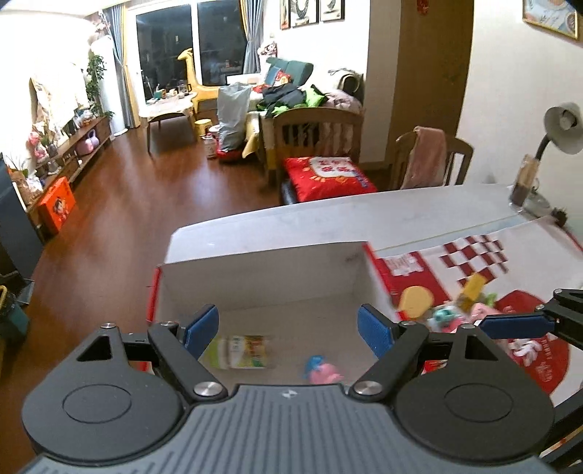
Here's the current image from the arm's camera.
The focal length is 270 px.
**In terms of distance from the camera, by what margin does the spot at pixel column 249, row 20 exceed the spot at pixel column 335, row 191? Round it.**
Roughly 2.2 m.

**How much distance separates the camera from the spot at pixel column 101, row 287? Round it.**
Roughly 1.4 m.

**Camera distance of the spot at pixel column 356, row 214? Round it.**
Roughly 0.6 m.

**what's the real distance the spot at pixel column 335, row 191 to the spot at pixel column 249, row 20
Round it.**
Roughly 4.1 m.

